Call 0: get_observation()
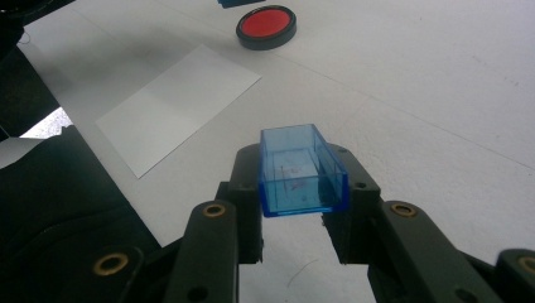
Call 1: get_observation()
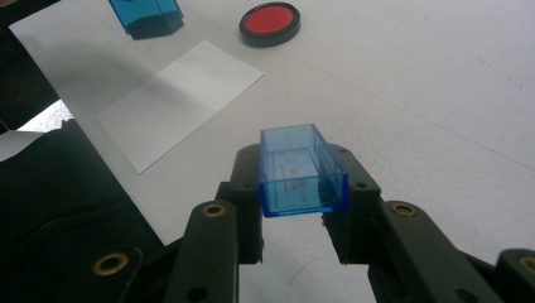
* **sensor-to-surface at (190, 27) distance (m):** 0.350
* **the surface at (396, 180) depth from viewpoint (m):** 0.186
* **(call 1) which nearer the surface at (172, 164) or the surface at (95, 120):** surface at (172, 164)
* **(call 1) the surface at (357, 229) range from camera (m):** 0.076
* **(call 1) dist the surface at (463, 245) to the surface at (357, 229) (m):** 0.124
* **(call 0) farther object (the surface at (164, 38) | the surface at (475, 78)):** surface at (164, 38)
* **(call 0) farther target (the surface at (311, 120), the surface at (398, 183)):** surface at (311, 120)
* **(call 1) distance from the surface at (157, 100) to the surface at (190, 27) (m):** 0.128
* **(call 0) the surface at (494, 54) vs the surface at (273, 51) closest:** surface at (494, 54)
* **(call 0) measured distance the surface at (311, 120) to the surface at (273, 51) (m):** 0.109
